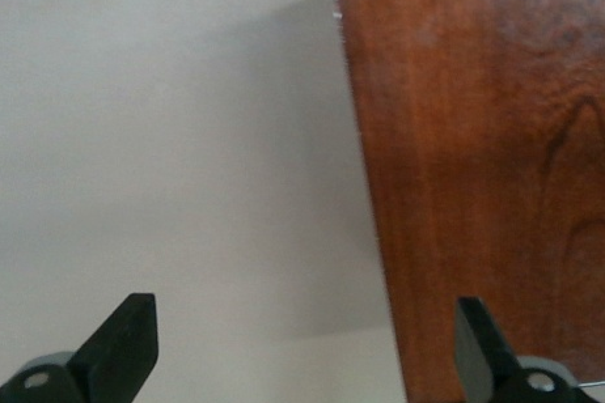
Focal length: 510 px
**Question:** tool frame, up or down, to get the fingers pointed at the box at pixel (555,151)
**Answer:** Up

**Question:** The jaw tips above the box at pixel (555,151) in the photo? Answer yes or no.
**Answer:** No

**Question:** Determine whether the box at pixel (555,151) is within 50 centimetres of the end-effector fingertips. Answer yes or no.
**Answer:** Yes

